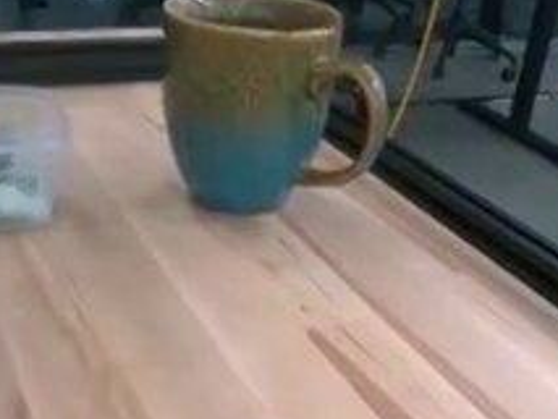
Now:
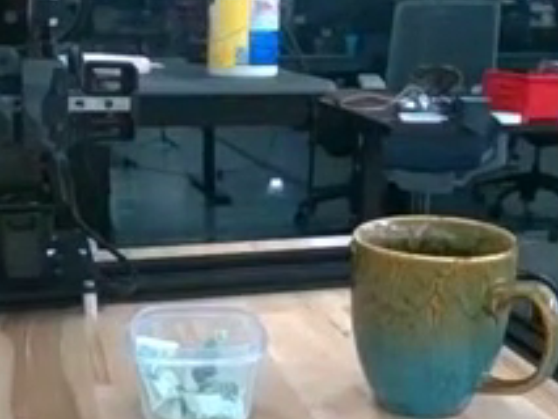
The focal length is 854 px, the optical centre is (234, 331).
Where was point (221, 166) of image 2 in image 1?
out of view
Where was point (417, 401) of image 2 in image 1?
[235, 196]
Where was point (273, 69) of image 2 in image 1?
out of view
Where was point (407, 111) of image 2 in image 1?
out of view
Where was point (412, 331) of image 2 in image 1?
[228, 115]
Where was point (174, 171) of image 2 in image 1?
out of view
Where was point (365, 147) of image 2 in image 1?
out of view
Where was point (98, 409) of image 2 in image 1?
out of view
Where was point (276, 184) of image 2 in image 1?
out of view
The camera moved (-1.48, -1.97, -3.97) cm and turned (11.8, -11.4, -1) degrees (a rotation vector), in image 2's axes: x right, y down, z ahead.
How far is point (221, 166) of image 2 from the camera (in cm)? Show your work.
Same point in image 1: out of view, so can't triangulate
Depth by eye ≈ 371.1 cm
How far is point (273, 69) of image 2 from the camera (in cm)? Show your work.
Same point in image 1: out of view, so can't triangulate
Depth by eye ≈ 131.9 cm
